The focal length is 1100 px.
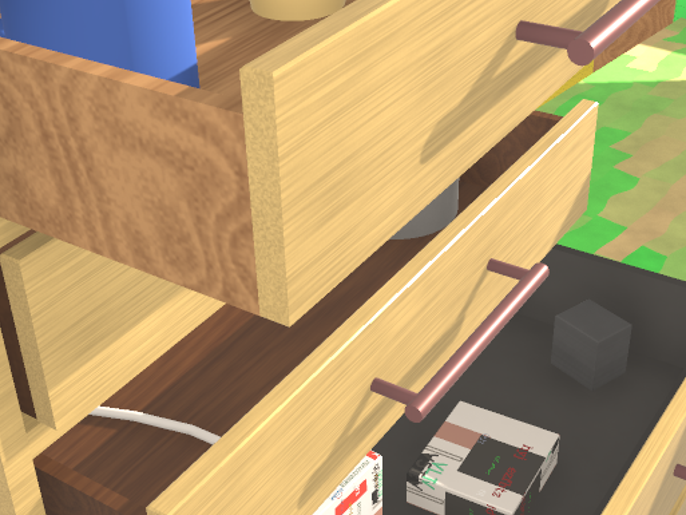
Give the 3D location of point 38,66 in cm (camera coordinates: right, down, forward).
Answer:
(-10.3, -6.4, 36.6)

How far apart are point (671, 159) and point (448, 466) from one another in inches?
30.85

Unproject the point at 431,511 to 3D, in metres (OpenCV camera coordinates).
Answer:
(0.057, 0.166, 0.718)

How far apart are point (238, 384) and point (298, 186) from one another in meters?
0.348

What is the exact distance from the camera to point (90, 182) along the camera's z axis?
380 millimetres

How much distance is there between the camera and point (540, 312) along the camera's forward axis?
88.7 centimetres

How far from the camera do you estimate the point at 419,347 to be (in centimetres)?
63.3

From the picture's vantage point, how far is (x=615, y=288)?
836 mm

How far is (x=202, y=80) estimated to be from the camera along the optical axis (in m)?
0.519

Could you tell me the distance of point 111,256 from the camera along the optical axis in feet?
1.293

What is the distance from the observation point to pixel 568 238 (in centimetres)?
122.8

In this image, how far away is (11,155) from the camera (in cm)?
39.9

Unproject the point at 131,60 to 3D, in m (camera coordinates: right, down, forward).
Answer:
(-0.086, -0.080, 0.443)

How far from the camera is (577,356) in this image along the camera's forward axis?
0.816 meters
